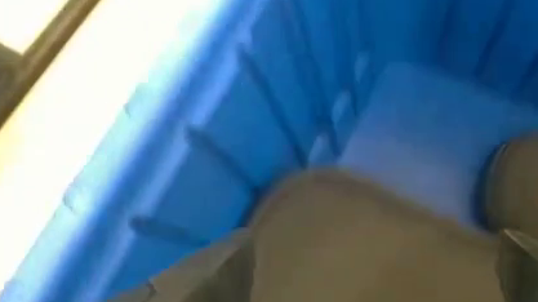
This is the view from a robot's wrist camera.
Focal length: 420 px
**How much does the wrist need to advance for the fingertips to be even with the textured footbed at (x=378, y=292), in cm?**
About 11.3 centimetres

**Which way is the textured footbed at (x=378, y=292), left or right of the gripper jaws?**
Right

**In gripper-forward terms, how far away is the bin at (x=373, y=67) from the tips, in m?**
About 0.229 metres

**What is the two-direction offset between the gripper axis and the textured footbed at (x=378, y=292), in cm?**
Right 1.7 centimetres / down 8.8 centimetres

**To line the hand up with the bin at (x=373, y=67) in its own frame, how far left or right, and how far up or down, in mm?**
Right 20 millimetres / up 31 millimetres

